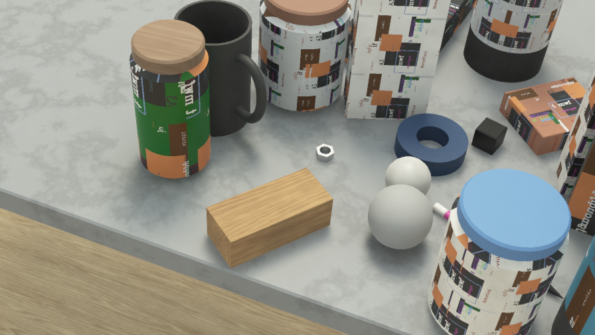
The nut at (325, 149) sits 32.0 inches from the camera.
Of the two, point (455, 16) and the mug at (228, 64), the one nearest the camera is the mug at (228, 64).
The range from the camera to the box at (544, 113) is 32.9 inches.
